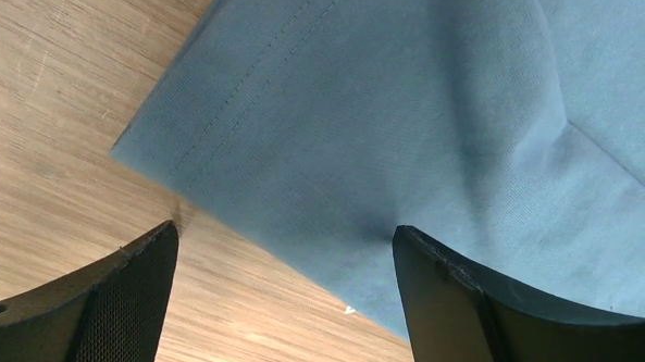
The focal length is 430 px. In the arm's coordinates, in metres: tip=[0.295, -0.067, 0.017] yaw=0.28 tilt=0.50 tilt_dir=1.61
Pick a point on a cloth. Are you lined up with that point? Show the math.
Cloth: pixel (435, 75)
Spot straight below the gripper: (286, 228)
Offset right in the image ≈ 0.048 m
Offset up in the image ≈ 0.054 m
Image right, in the arm's axes = (cos(yaw), sin(yaw)) = (cos(0.28), sin(0.28)) = (0.961, 0.276)
Image up, in the arm's axes = (-sin(yaw), cos(yaw)) = (-0.276, 0.961)
Move = offset right × image right + offset up × image up = 0.048 × (0.961, 0.276) + 0.054 × (-0.276, 0.961) = (0.031, 0.065) m
Goal = tip + move = (0.295, -0.067) + (0.031, 0.065) = (0.326, -0.002) m
Distance to move = √(0.031² + 0.065²) = 0.072 m
Lined up (within 0.02 m)? 0.072 ≥ 0.02, so no
